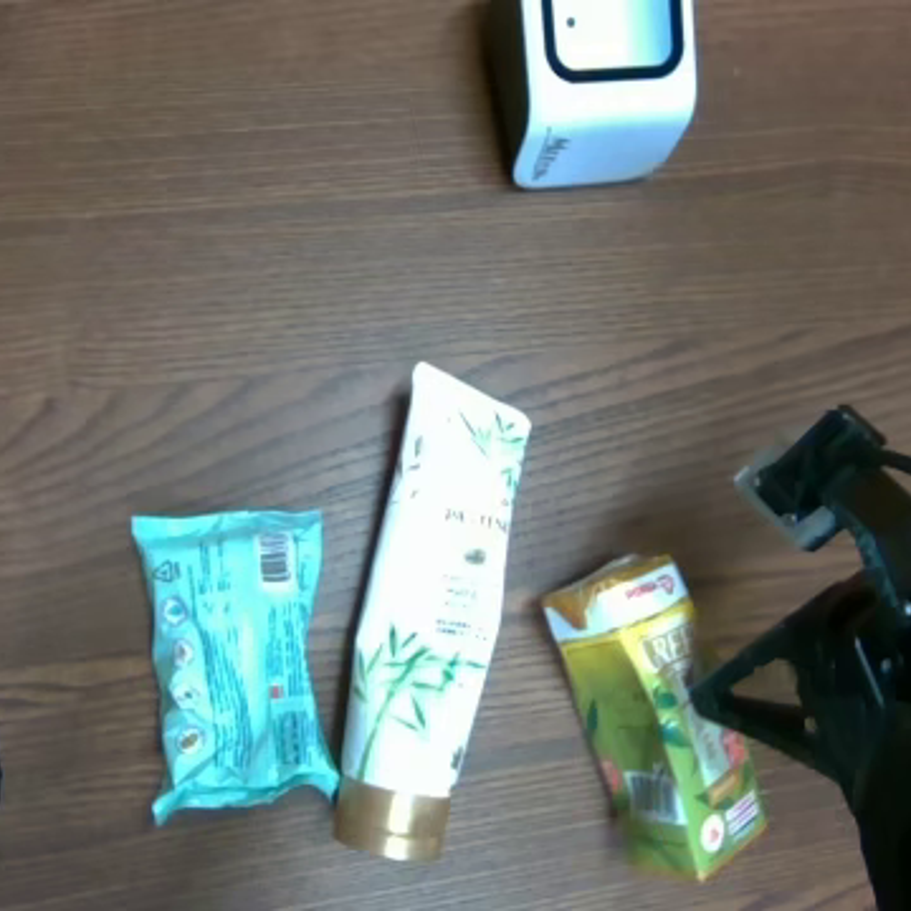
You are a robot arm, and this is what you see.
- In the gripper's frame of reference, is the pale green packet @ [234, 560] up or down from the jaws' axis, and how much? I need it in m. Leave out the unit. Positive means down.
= 0.130
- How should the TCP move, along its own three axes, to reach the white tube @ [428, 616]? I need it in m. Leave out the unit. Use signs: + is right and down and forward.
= 0.007, 0.151, 0.226
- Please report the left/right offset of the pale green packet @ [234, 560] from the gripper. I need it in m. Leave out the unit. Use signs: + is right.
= -0.080
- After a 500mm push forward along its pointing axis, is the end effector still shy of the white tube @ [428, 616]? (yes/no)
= no
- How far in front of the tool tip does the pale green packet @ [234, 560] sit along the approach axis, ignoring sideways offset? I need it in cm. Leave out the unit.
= 23.7
